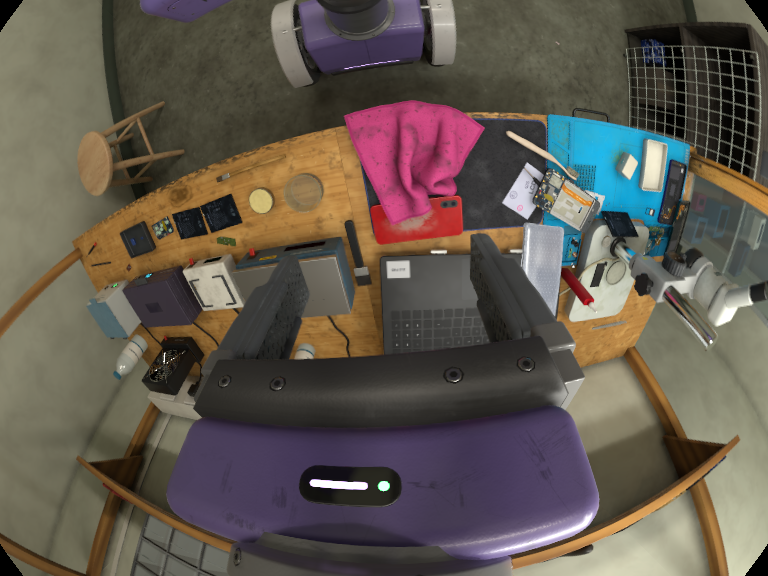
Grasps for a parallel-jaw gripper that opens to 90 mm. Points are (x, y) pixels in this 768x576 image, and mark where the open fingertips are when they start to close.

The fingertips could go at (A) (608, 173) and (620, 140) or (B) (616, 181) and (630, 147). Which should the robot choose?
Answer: B

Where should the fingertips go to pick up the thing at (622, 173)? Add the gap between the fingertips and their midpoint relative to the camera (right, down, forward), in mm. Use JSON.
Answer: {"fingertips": [[615, 183], [630, 145]], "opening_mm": 88, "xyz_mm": [464, -239, 359]}

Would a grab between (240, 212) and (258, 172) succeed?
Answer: No

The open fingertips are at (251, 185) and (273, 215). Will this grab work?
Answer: Yes

